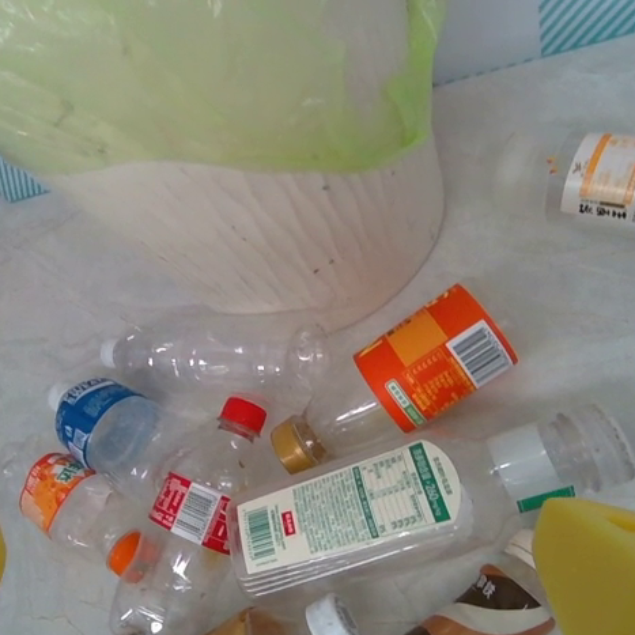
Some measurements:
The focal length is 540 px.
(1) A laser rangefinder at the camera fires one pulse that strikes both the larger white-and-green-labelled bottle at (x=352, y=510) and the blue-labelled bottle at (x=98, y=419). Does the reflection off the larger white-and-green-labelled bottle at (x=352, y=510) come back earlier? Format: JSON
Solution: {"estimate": "yes"}
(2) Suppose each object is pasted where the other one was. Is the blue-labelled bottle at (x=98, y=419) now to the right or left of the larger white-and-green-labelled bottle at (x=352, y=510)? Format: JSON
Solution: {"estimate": "right"}
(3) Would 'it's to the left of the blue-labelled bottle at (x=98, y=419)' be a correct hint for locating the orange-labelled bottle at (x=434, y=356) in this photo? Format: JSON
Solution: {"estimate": "no"}
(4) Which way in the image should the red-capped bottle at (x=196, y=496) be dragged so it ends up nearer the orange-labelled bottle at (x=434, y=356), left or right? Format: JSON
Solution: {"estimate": "right"}
